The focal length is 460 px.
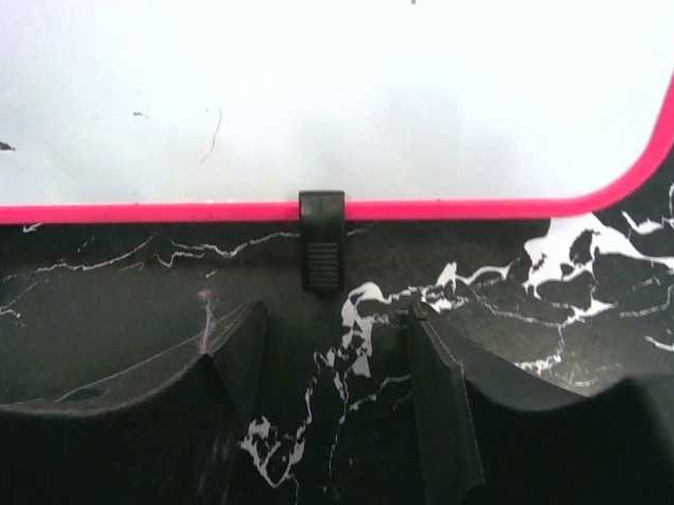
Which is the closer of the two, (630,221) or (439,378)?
(439,378)

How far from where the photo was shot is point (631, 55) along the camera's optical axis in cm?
11.0

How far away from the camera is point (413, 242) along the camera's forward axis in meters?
0.162

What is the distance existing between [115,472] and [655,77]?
0.465 ft

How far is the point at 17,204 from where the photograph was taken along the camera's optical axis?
14.6 centimetres

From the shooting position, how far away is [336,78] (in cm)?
11.7

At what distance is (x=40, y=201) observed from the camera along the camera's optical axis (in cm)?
14.5

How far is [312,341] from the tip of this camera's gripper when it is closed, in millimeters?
13

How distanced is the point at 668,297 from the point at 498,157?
0.271 ft

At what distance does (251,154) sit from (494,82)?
0.224ft

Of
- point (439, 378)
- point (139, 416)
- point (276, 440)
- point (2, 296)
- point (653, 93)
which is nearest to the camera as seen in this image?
point (139, 416)

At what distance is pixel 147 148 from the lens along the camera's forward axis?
13.2cm

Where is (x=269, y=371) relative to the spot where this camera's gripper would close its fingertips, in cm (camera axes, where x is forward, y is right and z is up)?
(0.1, -2.1, -2.0)

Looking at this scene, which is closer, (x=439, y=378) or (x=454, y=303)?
(x=439, y=378)

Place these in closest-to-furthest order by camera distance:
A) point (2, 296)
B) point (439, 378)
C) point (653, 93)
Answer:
point (439, 378), point (653, 93), point (2, 296)

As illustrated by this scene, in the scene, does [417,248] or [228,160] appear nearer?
[228,160]

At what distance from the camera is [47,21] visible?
11.4 cm

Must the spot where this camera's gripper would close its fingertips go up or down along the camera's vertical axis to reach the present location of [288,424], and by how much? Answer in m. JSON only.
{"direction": "down", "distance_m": 0.035}

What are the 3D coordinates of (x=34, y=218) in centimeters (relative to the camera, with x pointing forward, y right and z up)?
(14.7, -9.5, 1.1)

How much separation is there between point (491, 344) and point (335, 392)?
53 millimetres

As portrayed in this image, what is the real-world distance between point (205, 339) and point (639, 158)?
4.97 inches

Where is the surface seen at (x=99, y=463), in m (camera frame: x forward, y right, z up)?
(0.054, -0.028, -0.025)

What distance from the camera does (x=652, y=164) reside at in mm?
125

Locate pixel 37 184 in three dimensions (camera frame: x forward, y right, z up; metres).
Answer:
(0.141, -0.091, 0.021)

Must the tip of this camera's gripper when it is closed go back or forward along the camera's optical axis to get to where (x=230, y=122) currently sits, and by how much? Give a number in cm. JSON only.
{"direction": "back", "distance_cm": 2.3}

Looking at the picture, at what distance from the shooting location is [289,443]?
142 mm

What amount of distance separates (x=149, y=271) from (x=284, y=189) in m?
0.063
